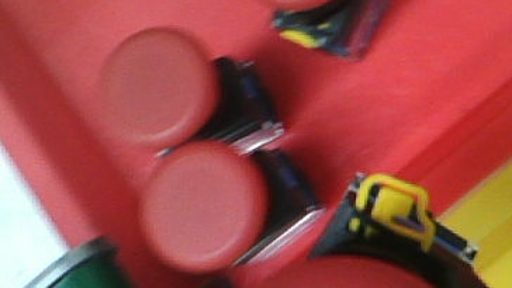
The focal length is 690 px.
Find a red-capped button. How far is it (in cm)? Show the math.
Location: (161, 82)
Edge pixels: (132, 35), (184, 139)
Size in the image = sqrt((184 - 132)**2 + (139 - 35)**2) = 116 px
Physical size ~ 3.8 cm
Depth = focal length * physical size / size in the image = 690 * 3.8 / 116 = 22.6 cm
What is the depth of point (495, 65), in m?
0.27
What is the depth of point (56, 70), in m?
0.31
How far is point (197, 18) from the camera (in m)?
0.30
